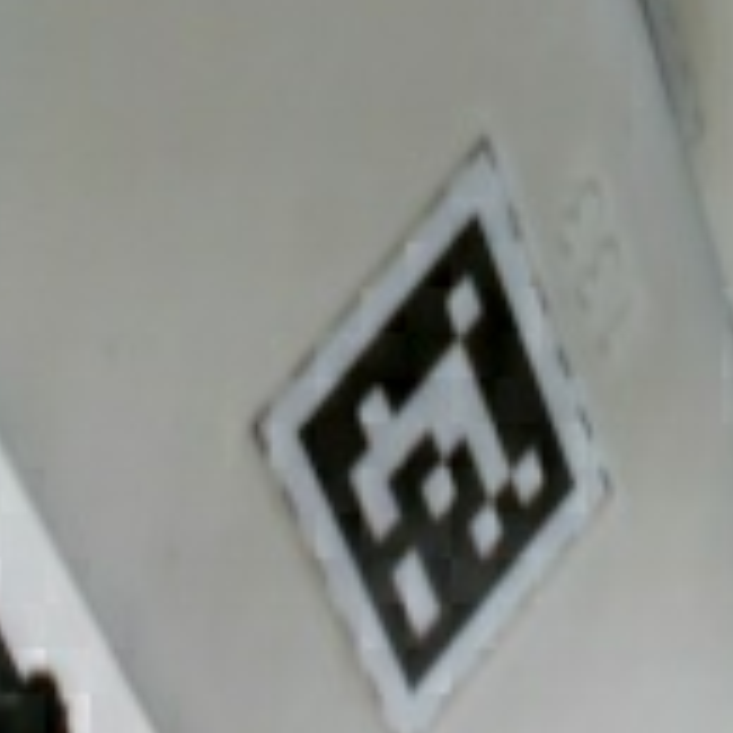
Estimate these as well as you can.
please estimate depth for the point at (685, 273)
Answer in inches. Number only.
3.2

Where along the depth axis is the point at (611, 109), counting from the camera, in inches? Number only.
3.1

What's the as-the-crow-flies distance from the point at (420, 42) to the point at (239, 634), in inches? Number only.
1.3

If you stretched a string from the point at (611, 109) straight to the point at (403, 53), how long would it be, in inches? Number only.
0.8

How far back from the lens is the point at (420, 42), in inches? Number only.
2.9

